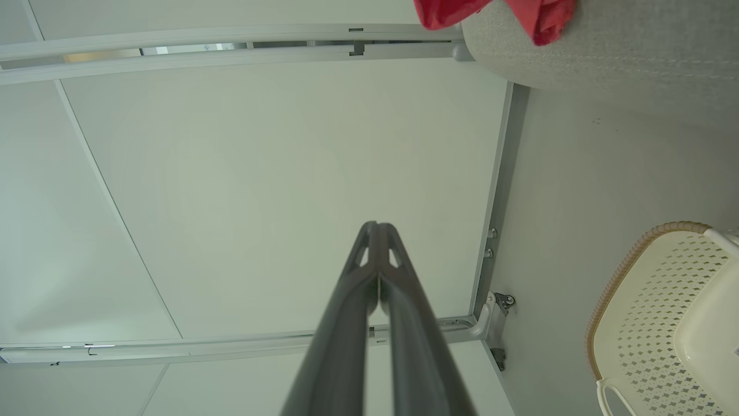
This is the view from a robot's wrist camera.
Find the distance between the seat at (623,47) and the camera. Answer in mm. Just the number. 170
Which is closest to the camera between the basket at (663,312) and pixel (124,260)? basket at (663,312)
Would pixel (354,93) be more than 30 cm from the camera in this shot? Yes.
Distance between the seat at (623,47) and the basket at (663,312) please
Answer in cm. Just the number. 44.3
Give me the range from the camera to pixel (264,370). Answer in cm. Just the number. 100.5
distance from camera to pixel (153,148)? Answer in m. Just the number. 0.785
